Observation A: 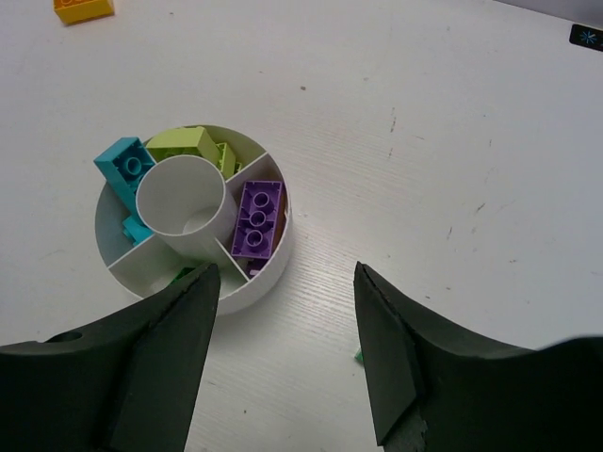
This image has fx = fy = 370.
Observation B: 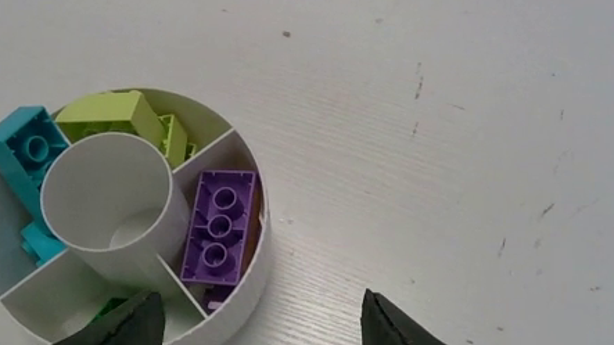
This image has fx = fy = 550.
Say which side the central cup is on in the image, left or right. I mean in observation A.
left
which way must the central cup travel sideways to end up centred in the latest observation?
right
